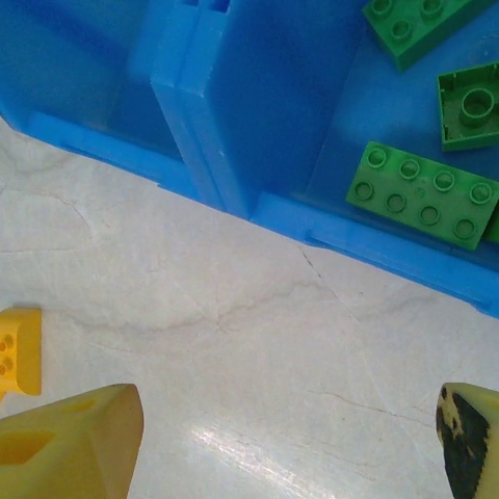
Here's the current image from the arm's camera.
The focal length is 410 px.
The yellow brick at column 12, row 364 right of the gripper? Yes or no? no
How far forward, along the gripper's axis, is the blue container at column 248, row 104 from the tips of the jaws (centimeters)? 8.2
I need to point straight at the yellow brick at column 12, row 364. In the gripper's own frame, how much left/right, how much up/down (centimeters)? left by 19.1 and down by 12.5
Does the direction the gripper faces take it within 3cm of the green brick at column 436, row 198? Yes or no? no
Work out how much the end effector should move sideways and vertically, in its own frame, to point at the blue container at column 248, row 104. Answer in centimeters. left by 1.3 and up by 5.6
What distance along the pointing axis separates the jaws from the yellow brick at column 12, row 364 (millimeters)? 151
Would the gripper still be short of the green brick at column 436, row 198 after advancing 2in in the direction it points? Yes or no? yes
